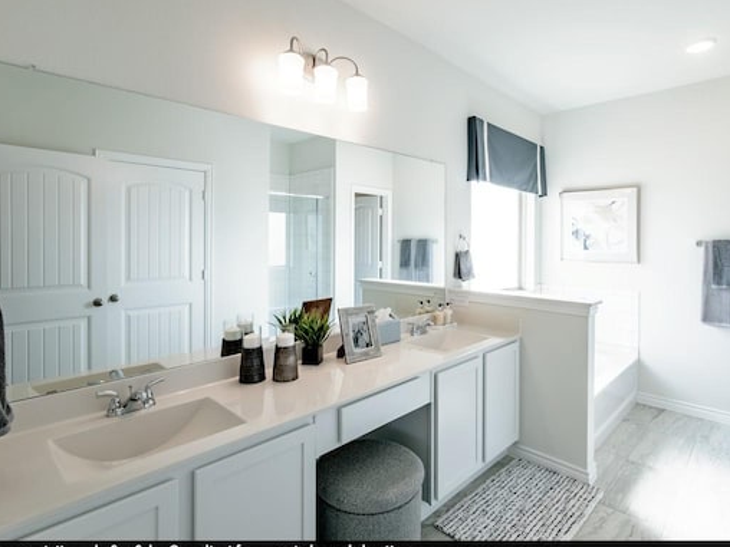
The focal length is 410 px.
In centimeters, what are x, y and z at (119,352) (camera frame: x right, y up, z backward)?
(-87, -28, -149)

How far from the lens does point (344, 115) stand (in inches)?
85.0

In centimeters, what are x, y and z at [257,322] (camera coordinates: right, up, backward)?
(-48, -22, -186)

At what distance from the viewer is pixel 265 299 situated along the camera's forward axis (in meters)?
1.88

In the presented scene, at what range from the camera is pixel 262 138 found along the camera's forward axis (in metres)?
1.84

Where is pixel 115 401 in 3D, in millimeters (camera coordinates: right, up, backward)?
(-832, -428, -1396)

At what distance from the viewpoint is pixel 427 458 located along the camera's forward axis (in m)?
1.98

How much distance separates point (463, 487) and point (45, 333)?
208 cm

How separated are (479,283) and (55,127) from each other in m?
2.99

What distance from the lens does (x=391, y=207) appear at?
2.53m

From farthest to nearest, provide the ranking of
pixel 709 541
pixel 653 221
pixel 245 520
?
1. pixel 653 221
2. pixel 709 541
3. pixel 245 520

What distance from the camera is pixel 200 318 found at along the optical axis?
169cm

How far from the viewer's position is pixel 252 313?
1.84 metres

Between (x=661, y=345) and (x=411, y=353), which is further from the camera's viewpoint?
(x=661, y=345)

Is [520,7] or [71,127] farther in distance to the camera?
[520,7]

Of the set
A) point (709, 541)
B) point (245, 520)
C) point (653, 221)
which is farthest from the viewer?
point (653, 221)

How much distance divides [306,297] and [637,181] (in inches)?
120

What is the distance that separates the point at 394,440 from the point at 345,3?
89.5 inches

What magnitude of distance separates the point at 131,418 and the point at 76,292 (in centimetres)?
46

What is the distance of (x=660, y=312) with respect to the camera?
3346 millimetres

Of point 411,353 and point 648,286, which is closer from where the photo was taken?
point 411,353

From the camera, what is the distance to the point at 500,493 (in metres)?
2.22

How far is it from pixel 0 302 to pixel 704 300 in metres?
4.12
